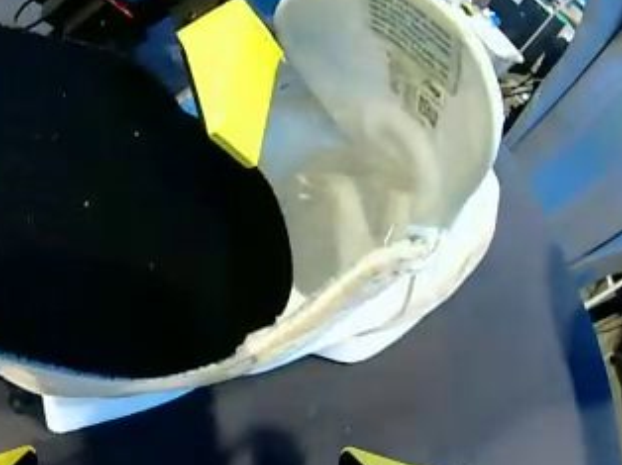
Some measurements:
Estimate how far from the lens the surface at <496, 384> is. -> 9.8in
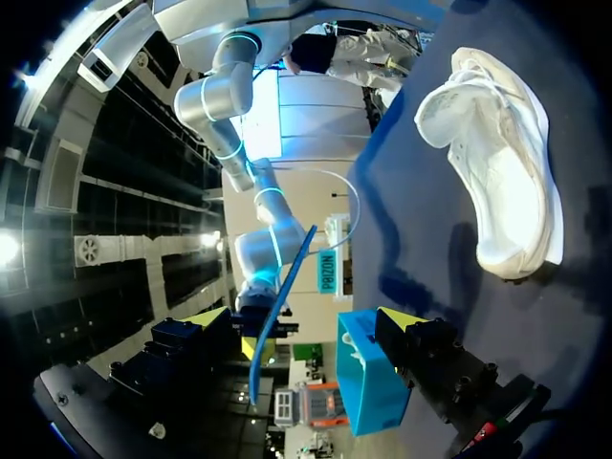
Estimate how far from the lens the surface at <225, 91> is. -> 12.8in
